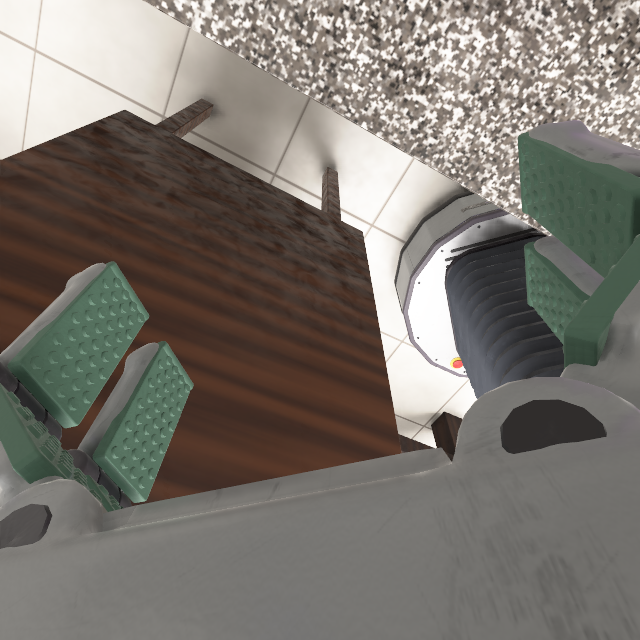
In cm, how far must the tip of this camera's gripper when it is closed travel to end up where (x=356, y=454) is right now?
29.1

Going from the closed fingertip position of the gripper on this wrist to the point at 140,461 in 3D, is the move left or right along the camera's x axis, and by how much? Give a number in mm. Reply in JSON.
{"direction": "left", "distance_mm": 50}

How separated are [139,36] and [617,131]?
118.8 cm

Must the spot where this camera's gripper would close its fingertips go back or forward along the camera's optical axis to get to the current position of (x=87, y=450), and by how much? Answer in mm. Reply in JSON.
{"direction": "back", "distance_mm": 19}

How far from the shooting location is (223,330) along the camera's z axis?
42.8 centimetres

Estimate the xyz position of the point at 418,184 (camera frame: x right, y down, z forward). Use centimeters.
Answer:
(30.5, -41.9, 134.4)

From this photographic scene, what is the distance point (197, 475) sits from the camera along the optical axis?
0.298 m

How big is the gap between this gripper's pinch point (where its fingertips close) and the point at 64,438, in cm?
23.4

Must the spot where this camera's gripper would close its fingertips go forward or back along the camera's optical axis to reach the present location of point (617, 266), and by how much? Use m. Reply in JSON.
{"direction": "back", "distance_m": 0.074}

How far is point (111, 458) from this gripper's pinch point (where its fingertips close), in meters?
0.073

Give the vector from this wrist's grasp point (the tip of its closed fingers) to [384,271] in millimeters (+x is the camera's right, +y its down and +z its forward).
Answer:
(223, -158, 1386)

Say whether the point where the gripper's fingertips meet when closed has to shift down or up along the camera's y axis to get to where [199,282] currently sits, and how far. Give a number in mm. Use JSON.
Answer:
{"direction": "up", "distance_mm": 29}

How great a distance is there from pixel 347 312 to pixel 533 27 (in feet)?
1.148

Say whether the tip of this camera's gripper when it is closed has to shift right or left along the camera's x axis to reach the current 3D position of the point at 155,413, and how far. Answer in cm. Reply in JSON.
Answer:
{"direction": "left", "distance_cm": 5.0}

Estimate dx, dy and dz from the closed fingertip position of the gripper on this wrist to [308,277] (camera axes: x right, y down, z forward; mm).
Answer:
(-18, -48, 474)

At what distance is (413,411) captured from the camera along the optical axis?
189.5cm

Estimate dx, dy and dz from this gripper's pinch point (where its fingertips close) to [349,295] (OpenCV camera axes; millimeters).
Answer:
(40, -24, 493)

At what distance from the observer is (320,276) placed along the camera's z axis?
62.3 cm

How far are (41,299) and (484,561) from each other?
1.304 ft

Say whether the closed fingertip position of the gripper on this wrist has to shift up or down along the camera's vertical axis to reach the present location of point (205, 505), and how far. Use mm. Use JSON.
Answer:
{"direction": "down", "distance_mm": 32}
